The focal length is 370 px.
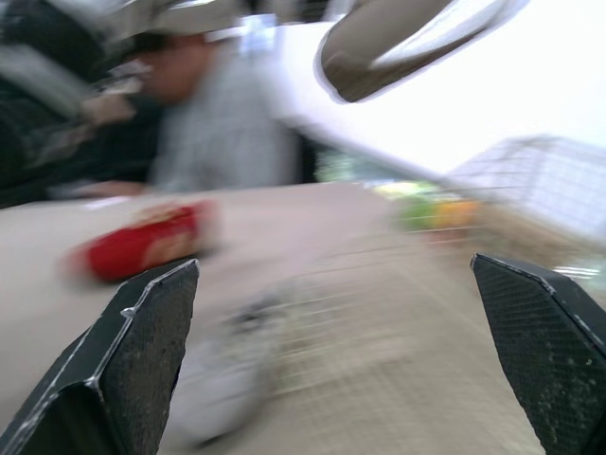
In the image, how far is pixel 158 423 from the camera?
7.3 centimetres

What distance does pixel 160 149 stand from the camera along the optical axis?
0.89m

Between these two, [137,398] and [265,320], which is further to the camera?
[265,320]

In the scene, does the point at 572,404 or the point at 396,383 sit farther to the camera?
the point at 396,383

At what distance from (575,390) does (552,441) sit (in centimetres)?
1.4

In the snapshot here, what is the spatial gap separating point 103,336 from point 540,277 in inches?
3.30

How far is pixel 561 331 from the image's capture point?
0.216 feet

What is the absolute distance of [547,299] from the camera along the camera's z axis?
0.228 ft

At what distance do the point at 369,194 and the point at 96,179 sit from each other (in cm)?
65.1

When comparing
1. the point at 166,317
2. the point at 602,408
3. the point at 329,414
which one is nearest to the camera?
the point at 602,408

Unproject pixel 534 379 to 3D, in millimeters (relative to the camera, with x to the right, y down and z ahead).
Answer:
(47, 30, 74)

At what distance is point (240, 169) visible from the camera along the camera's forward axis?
846 mm

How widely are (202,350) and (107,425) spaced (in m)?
0.21

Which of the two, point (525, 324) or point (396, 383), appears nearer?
point (525, 324)

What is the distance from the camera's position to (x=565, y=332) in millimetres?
65

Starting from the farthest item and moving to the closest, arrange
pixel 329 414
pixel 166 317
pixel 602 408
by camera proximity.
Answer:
pixel 329 414 > pixel 166 317 > pixel 602 408

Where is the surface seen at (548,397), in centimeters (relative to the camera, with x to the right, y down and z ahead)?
(4.7, 3.2, 7.0)

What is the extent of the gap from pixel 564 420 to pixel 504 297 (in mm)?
28

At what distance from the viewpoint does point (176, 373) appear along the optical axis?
85 mm

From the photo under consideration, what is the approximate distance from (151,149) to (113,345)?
0.93 metres

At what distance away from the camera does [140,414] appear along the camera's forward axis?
6.6 cm

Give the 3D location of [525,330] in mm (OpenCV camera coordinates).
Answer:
(47, 21, 77)

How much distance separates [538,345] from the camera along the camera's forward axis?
2.85 inches
